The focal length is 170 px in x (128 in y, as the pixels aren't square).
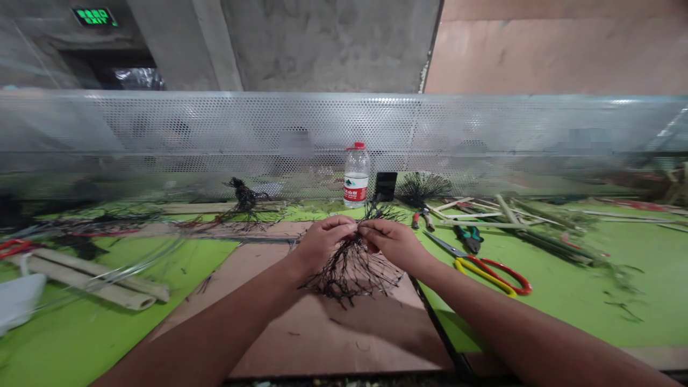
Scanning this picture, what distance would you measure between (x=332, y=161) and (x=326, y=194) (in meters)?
0.377

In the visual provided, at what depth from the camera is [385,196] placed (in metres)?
0.907

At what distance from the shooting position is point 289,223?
1.887 ft

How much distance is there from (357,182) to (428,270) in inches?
17.19

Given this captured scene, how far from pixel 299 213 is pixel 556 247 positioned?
0.758m

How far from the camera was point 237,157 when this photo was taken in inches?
47.97

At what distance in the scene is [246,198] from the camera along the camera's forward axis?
0.587 meters

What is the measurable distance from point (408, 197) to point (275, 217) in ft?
1.744

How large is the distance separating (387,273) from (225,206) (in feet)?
2.193

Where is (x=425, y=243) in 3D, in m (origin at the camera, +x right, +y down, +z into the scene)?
(0.221, 0.174, 0.446)

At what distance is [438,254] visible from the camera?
40.8cm

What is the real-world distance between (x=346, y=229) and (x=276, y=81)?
2.553 m

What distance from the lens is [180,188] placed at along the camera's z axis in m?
0.900

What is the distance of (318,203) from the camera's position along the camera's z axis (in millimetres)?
733

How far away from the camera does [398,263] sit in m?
0.245

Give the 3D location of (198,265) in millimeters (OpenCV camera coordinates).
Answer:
(-333, 217, 388)

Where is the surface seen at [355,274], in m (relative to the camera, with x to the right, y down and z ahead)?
(0.029, 0.224, 0.354)

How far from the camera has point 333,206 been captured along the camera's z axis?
703 mm
